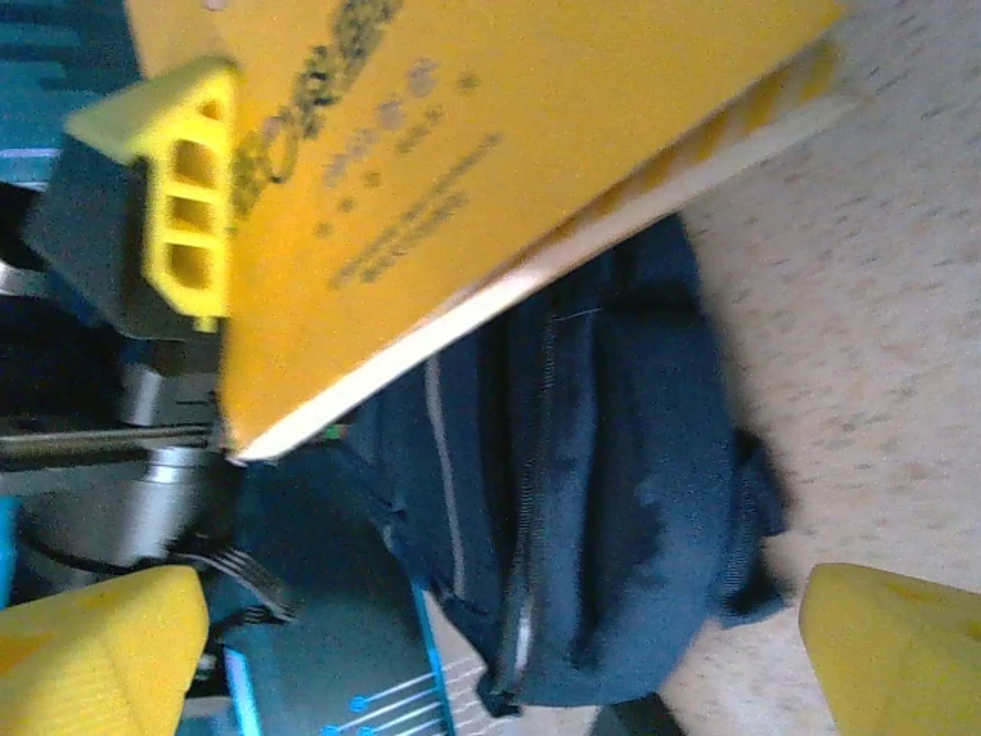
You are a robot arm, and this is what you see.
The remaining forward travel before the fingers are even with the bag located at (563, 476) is 10.8 centimeters.
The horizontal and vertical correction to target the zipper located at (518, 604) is 0.9 centimeters to the right and 12.3 centimeters down.
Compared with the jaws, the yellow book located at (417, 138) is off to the left.
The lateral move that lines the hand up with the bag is 2.3 centimeters to the right.
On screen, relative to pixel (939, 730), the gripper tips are higher.
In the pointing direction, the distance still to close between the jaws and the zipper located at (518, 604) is 11.2 centimeters.
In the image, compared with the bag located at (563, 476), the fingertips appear lower.
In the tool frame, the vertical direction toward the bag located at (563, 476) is down.
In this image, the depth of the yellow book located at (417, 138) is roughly 10.4 centimeters.
